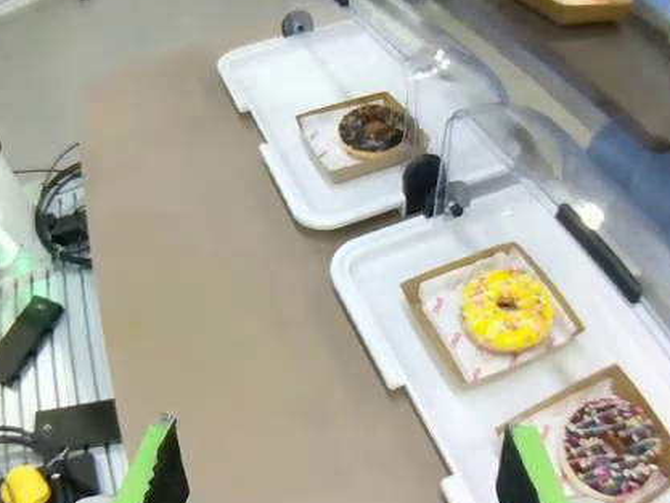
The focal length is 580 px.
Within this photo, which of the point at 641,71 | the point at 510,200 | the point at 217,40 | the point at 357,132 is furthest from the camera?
the point at 217,40

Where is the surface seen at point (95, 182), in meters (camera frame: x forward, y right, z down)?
(0.781, -0.340, -0.100)

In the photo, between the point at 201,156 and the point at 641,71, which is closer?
the point at 641,71

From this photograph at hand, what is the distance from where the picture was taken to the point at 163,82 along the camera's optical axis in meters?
0.940

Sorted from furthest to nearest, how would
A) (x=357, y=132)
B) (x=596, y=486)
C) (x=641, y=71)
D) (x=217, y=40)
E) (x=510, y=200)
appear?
(x=217, y=40) > (x=357, y=132) > (x=510, y=200) > (x=641, y=71) > (x=596, y=486)

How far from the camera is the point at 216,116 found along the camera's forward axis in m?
0.856

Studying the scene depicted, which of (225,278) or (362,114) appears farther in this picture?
(362,114)

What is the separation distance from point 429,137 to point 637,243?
0.317 meters

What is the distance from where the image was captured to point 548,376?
0.530 metres

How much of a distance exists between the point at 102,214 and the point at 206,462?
1.268ft

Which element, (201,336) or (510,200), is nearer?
(201,336)

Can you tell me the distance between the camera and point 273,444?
1.686 ft

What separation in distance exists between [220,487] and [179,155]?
0.483m

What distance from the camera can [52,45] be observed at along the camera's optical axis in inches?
114.74

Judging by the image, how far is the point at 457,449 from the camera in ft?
1.598

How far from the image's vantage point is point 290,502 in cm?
47.5

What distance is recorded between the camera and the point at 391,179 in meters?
0.711

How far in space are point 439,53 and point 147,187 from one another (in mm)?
421

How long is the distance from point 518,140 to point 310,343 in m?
0.281

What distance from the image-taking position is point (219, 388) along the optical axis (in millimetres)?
556

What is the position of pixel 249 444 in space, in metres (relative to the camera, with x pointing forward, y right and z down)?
(0.514, -0.078, 0.178)

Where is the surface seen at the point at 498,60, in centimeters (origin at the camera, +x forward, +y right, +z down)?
(252.2, 75.7, -87.9)

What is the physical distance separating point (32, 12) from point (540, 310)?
3.937m
